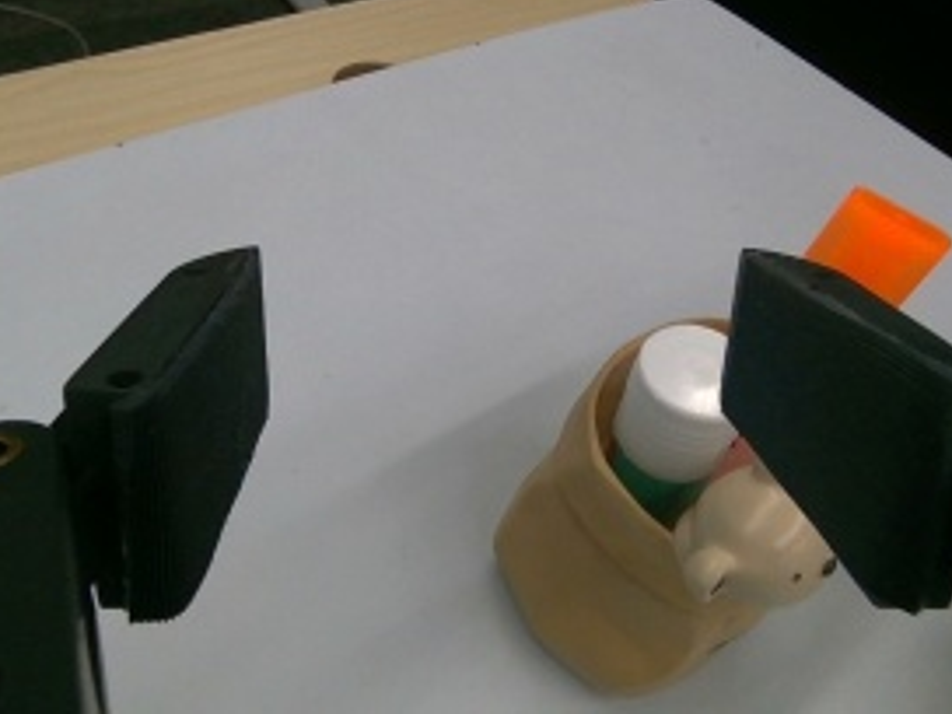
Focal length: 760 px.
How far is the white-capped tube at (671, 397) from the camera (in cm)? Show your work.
Physical span ≈ 3.4 cm
Endpoints: (664, 329), (680, 482)
Span in pixels = √((680 − 664)² + (482 − 329)²) = 154 px
Depth = focal length × physical span ÷ span in pixels = 760 × 3.4 ÷ 154 = 16.8 cm
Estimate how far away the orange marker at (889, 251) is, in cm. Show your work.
Physical span ≈ 2.4 cm
Endpoints: (832, 219), (929, 274)
Span in pixels = √((929 − 832)² + (274 − 219)²) = 112 px
Depth = focal length × physical span ÷ span in pixels = 760 × 2.4 ÷ 112 = 16.3 cm
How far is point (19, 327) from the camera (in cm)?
26.2
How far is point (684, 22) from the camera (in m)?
0.478
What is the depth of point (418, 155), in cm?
35.5
